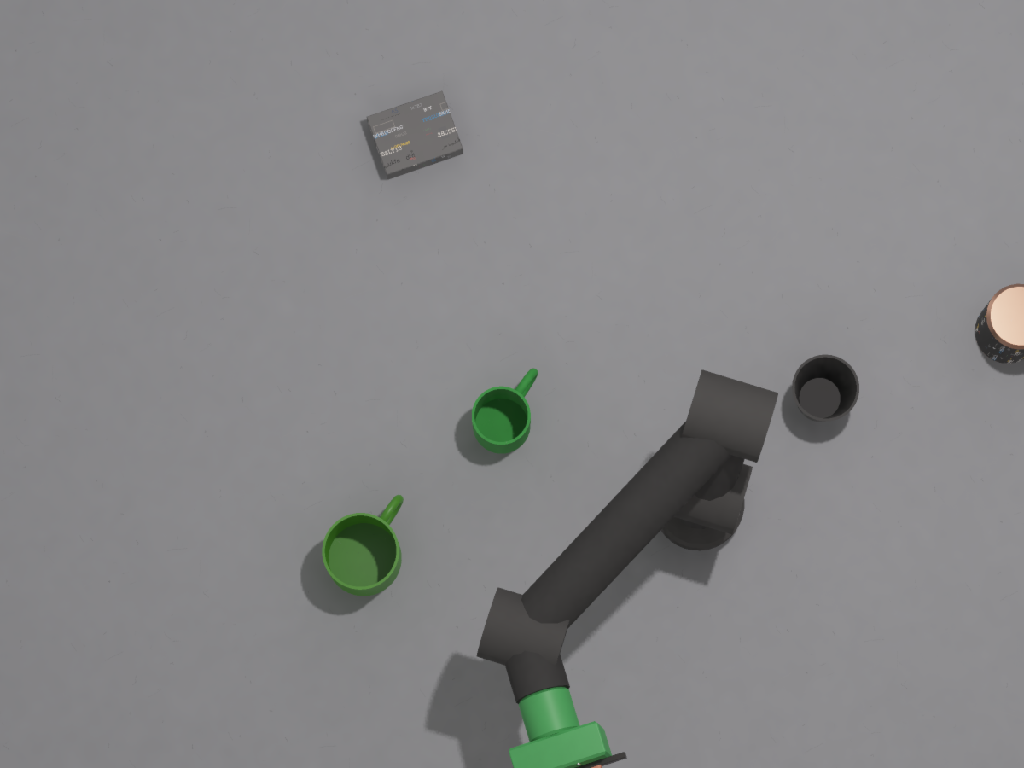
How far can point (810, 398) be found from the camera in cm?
395.6

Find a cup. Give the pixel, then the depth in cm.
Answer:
[825, 388], 395.7 cm

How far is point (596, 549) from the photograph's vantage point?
3.669m

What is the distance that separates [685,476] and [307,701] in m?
0.555

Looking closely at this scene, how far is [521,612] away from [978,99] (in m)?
0.841

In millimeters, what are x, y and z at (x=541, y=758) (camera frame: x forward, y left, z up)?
(3660, -31, -394)

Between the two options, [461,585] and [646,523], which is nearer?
[646,523]

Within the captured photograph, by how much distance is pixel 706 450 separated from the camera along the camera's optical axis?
363.7 centimetres

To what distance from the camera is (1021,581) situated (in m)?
3.928

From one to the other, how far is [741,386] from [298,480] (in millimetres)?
583

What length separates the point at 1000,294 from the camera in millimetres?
3865

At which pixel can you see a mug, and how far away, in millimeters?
(363,551), 3931 millimeters

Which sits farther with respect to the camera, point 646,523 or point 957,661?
point 957,661

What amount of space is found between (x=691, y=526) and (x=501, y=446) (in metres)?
0.232

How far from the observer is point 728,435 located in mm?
3625

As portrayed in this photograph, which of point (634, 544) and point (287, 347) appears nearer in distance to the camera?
point (634, 544)

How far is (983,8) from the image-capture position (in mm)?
4028

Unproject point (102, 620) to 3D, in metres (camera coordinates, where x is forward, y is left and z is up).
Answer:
(3.924, 0.462, -0.268)

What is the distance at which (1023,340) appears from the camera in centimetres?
385.8
